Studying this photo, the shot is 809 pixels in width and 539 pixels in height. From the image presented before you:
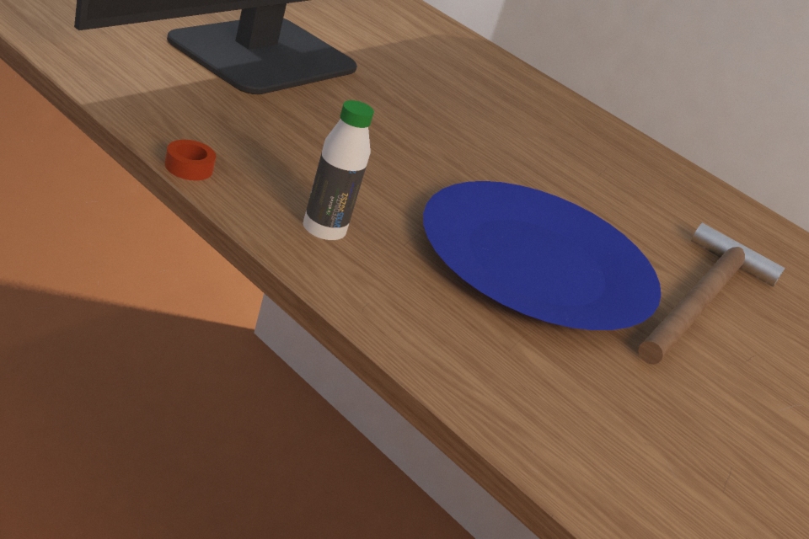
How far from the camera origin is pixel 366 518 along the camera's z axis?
1.877 metres

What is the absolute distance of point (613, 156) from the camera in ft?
4.404

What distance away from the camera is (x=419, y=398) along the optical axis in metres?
0.808

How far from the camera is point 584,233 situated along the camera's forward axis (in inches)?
43.66

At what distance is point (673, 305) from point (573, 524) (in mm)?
389

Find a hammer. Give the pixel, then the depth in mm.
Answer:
[707,289], 1051 mm

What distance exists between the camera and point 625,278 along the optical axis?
1.050 m

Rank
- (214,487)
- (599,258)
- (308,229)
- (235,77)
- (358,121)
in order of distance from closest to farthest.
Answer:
1. (358,121)
2. (308,229)
3. (599,258)
4. (235,77)
5. (214,487)

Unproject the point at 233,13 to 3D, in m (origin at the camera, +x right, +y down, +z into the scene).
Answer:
(-0.245, -0.367, 1.374)

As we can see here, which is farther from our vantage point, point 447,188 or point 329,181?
point 447,188

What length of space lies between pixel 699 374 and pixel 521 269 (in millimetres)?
208

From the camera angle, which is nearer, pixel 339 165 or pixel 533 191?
pixel 339 165

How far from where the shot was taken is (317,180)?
3.085 ft

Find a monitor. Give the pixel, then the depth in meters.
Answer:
(232,45), 1.259 meters

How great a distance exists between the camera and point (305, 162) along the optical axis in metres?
1.081

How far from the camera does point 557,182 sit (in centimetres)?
122.3

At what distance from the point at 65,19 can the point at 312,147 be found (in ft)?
1.220

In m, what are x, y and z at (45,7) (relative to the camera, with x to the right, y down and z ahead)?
(-0.455, -0.332, 1.216)

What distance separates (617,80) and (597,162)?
21.2 cm
